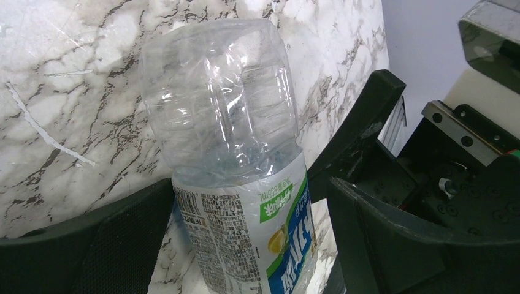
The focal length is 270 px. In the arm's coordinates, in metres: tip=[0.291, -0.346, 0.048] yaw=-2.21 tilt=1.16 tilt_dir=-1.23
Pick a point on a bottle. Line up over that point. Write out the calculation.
Bottle: at (222, 180)
Where the gripper would land: (249, 183)
Gap right in the image ≈ -0.030 m
Gap up in the image ≈ 0.005 m
Image right, in the arm's axes = (cos(yaw), sin(yaw)) = (cos(-2.21), sin(-2.21)) = (-0.597, -0.803)
Image up, in the arm's axes = (-sin(yaw), cos(yaw)) = (0.803, -0.597)
Move = gap right * image right + gap up * image up = -0.030 * (-0.597, -0.803) + 0.005 * (0.803, -0.597) = (0.022, 0.021) m
New position = tip + move = (0.291, -0.346) + (0.022, 0.021) = (0.313, -0.325) m
Distance to move = sqrt(0.022^2 + 0.021^2) = 0.030 m
Lined up before the move (within 0.02 m)? 0.030 >= 0.02, so no
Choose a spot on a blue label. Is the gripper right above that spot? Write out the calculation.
Blue label: at (284, 277)
Where the gripper would land: (249, 183)
Gap right in the image ≈ -0.002 m
Gap up in the image ≈ -0.045 m
Image right, in the arm's axes = (cos(yaw), sin(yaw)) = (cos(-2.21), sin(-2.21)) = (-0.597, -0.803)
Image up, in the arm's axes = (-sin(yaw), cos(yaw)) = (0.803, -0.597)
Move = gap right * image right + gap up * image up = -0.002 * (-0.597, -0.803) + (-0.045) * (0.803, -0.597) = (-0.035, 0.028) m
New position = tip + move = (0.291, -0.346) + (-0.035, 0.028) = (0.256, -0.318) m
Distance to move = sqrt((-0.035)^2 + 0.028^2) = 0.045 m
Lined up (within 0.02 m)? 0.045 >= 0.02, so no
